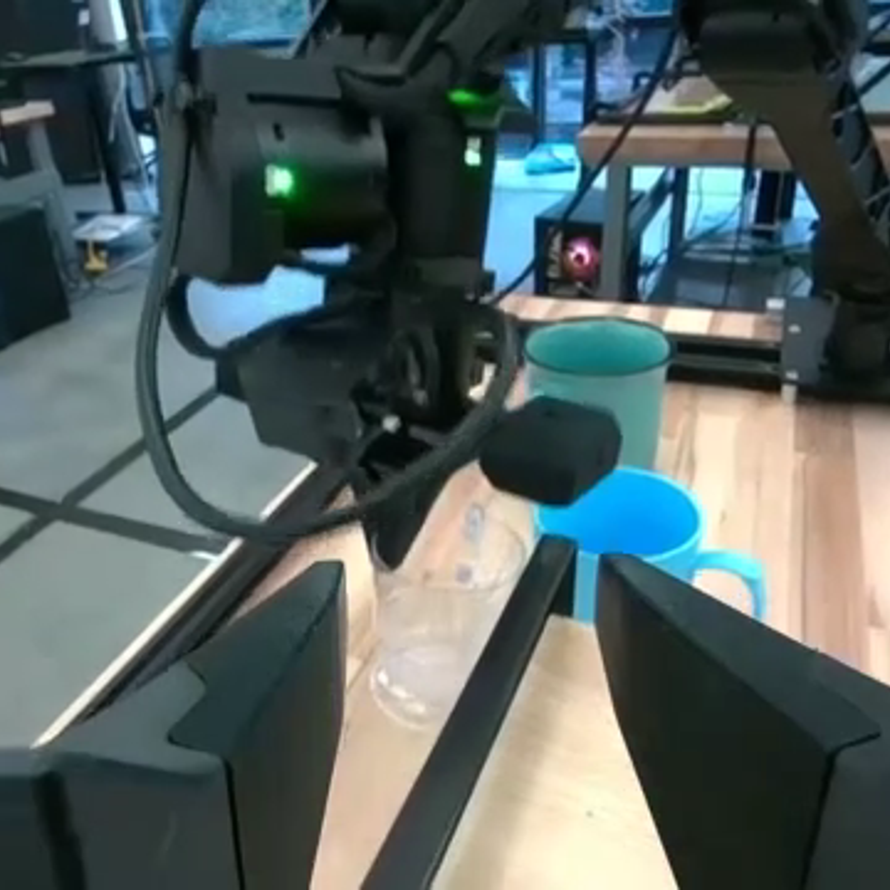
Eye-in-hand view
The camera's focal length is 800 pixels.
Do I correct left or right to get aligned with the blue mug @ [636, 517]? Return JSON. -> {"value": "right"}
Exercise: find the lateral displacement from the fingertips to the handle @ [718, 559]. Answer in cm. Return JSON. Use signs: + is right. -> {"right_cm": 14.9}
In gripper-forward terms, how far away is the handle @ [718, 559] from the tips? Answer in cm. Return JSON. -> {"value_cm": 25.7}
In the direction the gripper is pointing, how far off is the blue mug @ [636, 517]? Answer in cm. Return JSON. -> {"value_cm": 31.2}
